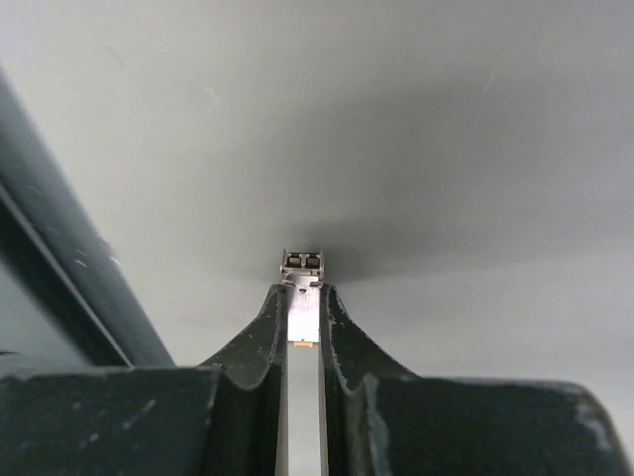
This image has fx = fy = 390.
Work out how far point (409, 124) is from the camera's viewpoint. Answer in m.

0.113

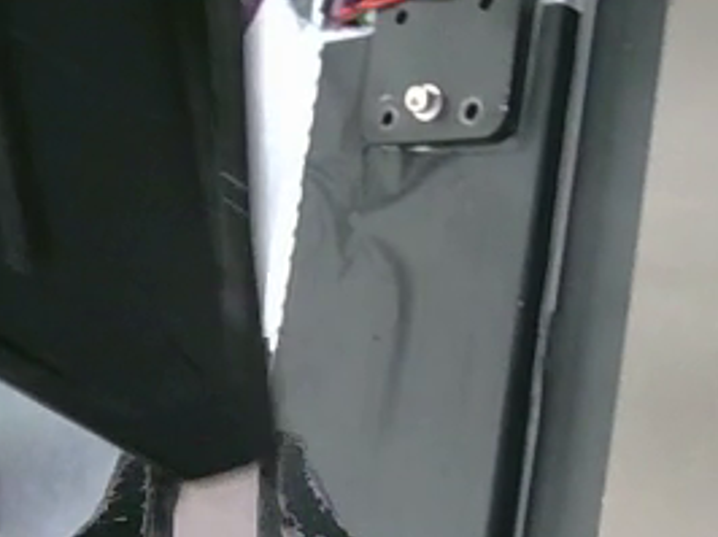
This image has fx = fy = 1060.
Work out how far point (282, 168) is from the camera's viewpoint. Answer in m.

0.465

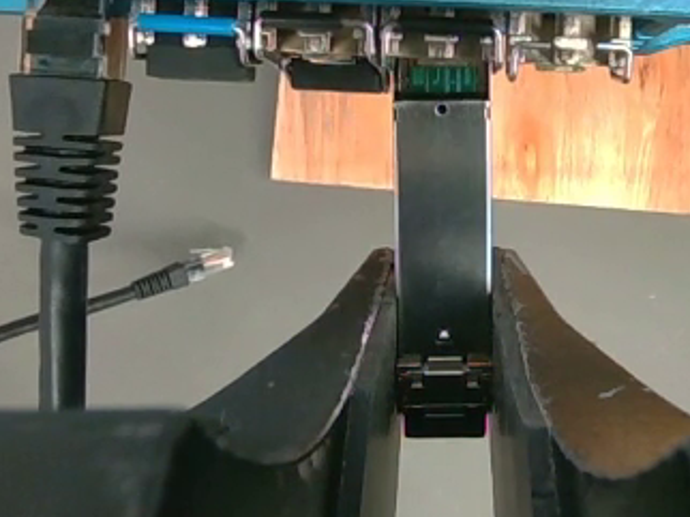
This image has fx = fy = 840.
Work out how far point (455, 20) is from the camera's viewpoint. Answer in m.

0.091

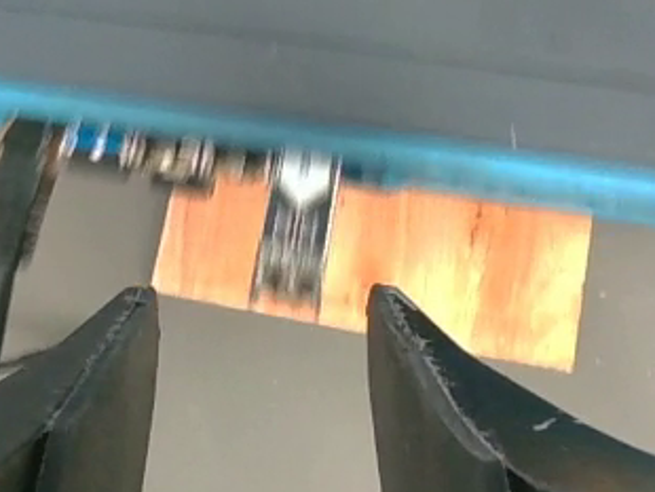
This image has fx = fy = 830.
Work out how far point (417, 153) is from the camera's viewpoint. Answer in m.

0.152

